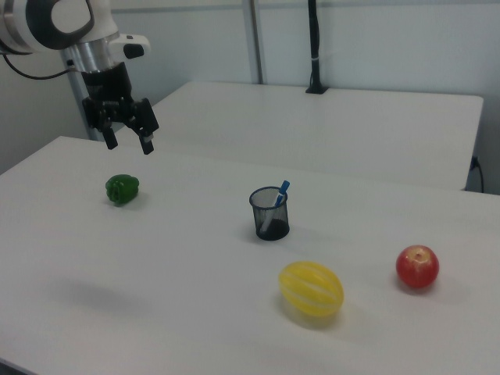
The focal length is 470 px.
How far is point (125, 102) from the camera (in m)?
0.83
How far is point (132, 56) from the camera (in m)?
0.80
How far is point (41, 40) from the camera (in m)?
0.67
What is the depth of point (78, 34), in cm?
70.8
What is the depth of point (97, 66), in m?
0.78
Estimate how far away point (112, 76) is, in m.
0.80
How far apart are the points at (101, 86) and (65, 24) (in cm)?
13.7
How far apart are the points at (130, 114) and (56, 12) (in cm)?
22.7
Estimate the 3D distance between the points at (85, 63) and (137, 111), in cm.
11.2
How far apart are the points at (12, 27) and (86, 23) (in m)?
0.10
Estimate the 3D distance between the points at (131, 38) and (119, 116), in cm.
13.5
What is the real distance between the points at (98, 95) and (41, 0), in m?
0.19
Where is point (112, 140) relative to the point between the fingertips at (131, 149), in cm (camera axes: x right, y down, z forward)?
-4.0, -1.9, 1.4
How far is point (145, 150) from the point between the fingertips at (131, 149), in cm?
5.1
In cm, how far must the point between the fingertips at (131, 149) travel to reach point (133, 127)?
7.0
